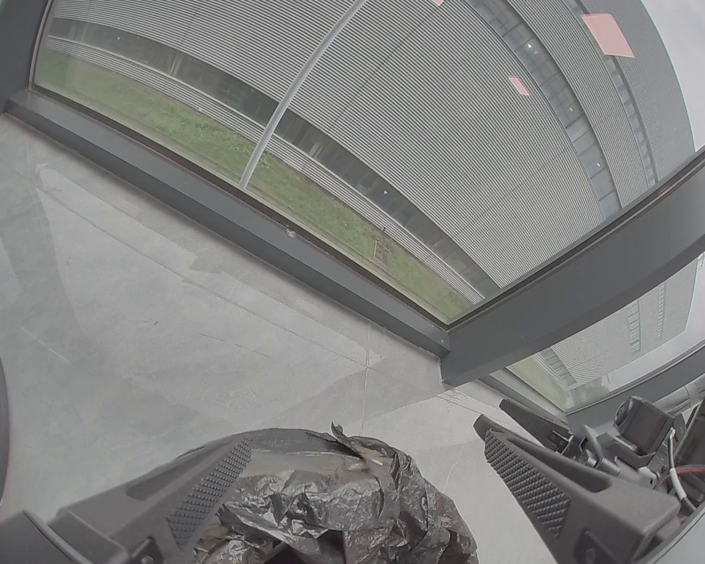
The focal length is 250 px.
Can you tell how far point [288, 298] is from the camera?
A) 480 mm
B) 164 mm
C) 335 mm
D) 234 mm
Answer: A
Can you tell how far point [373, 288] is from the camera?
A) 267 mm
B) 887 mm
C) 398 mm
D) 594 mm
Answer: D
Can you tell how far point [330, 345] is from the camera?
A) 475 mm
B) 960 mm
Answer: A
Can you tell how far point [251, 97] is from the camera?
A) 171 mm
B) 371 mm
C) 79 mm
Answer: B
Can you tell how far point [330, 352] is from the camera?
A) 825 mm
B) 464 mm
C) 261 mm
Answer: B
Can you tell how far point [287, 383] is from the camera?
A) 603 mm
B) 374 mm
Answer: B
